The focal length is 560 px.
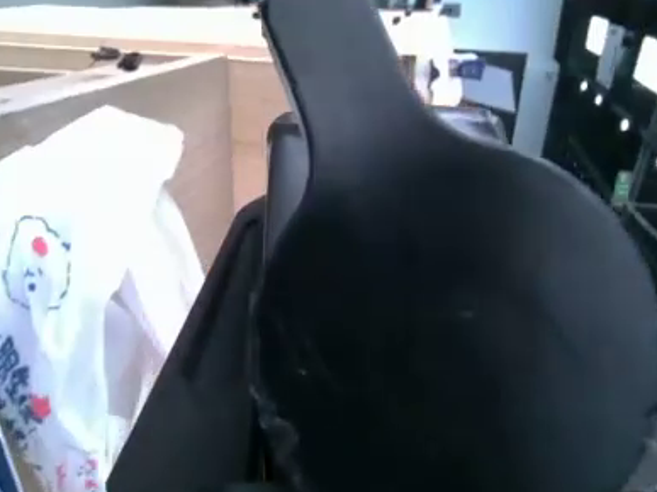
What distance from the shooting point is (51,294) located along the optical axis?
357 millimetres

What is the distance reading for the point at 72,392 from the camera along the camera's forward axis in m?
0.380

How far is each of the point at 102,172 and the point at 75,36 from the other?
22.00 inches

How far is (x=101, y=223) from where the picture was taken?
36.7 centimetres

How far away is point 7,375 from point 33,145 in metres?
0.167

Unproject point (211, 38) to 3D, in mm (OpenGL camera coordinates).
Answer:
(-177, 314, -827)

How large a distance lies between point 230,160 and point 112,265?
47.6cm

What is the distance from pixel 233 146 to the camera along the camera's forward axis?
0.819 m

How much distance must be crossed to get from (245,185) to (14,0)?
0.911 m

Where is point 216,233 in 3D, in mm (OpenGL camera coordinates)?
(-163, 19, -801)

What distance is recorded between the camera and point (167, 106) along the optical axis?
1.974 feet

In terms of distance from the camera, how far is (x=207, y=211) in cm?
75.7

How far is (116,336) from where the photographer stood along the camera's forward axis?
0.533 m

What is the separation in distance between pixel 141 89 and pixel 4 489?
37.2 centimetres

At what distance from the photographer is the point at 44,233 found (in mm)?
358

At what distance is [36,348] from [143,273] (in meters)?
0.159

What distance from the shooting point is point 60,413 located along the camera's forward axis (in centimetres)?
38.7

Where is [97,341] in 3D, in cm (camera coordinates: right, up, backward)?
(-15.9, -6.6, -37.5)
